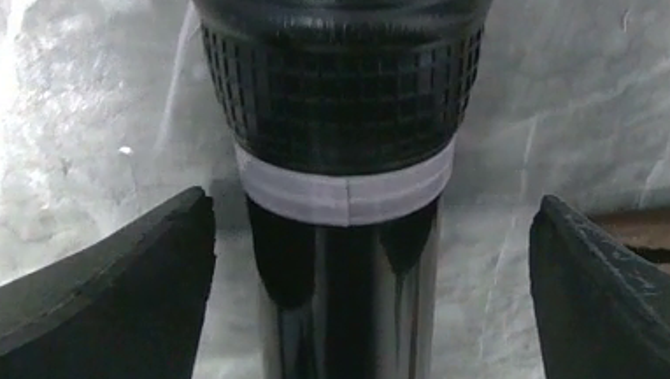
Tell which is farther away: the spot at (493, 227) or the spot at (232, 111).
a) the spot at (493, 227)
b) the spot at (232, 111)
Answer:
a)
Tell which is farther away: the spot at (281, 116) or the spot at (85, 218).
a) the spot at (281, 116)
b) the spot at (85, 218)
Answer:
b)
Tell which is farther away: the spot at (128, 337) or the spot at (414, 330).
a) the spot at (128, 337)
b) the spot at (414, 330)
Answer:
b)
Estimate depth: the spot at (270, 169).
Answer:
5 inches
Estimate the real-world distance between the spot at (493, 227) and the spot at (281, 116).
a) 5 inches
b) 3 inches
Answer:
b)
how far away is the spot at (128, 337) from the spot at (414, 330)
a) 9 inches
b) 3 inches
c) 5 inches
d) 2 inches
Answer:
d)
